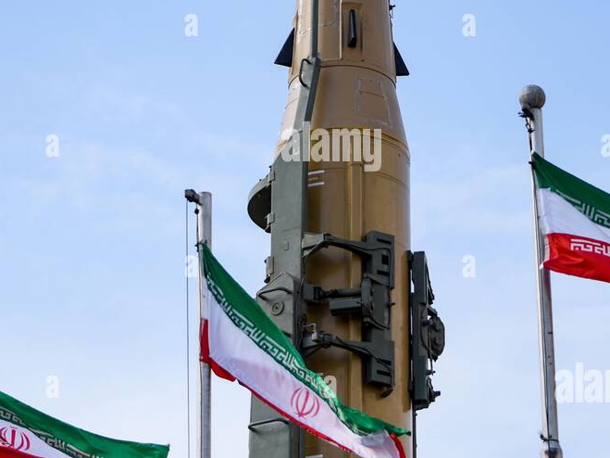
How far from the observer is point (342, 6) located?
88.8ft

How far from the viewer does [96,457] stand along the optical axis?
2115 centimetres

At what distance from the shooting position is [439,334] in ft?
84.5

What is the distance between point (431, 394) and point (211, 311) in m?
6.53

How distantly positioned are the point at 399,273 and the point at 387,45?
4.30 m

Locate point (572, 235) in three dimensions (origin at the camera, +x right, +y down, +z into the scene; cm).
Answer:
(333, 8, 1977)

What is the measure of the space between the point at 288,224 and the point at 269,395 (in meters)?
5.54

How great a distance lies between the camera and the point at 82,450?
69.4ft

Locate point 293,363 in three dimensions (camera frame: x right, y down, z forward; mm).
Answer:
(-141, 1714, 20319)

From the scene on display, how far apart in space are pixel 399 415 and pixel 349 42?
641 cm

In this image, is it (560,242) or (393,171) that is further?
(393,171)

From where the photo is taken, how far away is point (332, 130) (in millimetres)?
25902

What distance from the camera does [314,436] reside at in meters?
23.9

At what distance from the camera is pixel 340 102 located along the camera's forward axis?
26.2 metres

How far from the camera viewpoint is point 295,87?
88.0ft

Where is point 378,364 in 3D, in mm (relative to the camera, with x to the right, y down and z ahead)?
(1115, 2066, 24293)

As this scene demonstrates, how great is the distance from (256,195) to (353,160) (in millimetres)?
1910

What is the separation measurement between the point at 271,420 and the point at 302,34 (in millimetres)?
6818

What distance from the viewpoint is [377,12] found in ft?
89.6

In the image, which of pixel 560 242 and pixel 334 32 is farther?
pixel 334 32

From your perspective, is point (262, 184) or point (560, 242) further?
point (262, 184)
